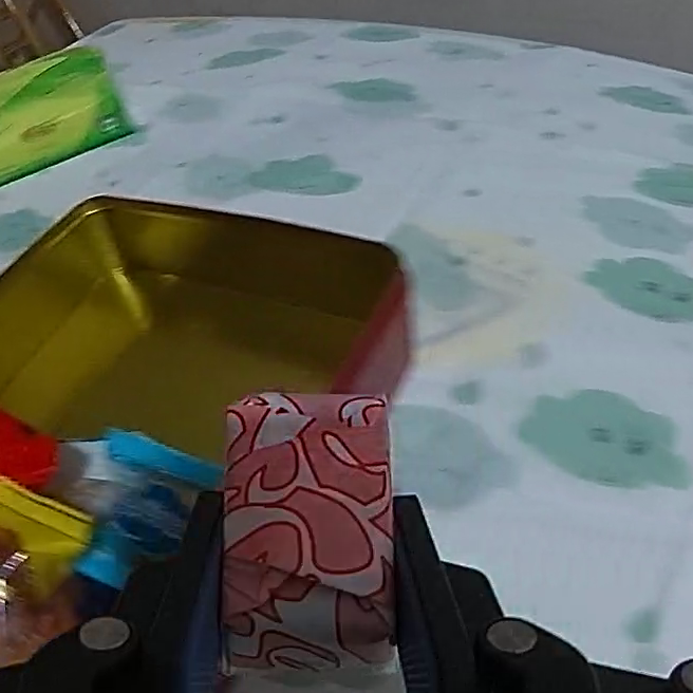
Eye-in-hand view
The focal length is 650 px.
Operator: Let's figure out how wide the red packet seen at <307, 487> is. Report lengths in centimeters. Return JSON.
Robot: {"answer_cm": 2.8}
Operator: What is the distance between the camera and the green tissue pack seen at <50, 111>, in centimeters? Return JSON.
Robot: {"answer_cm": 44.0}
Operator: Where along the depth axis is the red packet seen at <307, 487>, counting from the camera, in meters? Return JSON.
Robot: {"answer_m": 0.109}
